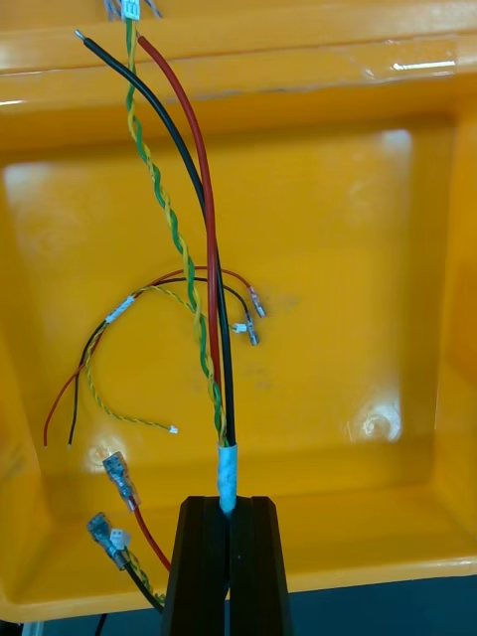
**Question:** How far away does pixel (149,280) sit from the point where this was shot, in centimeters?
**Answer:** Pixel (149,280) sits about 25.4 cm away.

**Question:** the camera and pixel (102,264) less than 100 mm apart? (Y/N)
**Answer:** N

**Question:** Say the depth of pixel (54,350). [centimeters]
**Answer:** Its depth is about 26.5 cm.

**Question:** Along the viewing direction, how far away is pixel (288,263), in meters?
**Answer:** Looks like 0.255 m.

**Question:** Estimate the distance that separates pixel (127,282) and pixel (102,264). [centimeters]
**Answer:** Looks like 1.9 cm.

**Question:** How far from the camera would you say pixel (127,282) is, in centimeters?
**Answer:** That's 25.4 cm.

